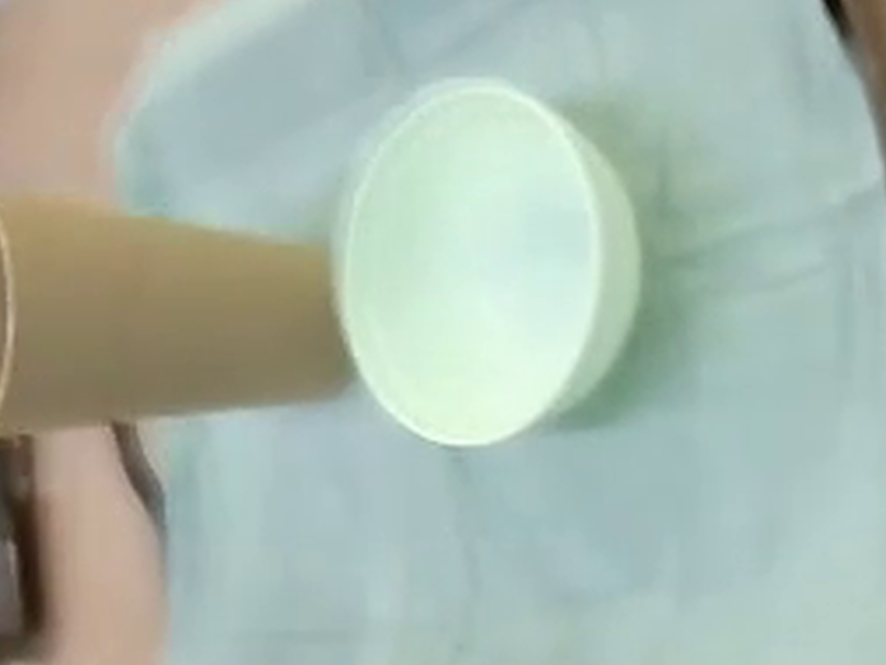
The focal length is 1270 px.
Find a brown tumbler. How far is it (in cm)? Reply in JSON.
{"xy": [71, 313], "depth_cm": 41.3}
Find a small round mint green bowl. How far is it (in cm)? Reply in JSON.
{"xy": [485, 253], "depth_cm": 44.7}
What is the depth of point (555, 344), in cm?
43.0
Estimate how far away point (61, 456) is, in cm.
73.4
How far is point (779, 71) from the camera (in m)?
0.36
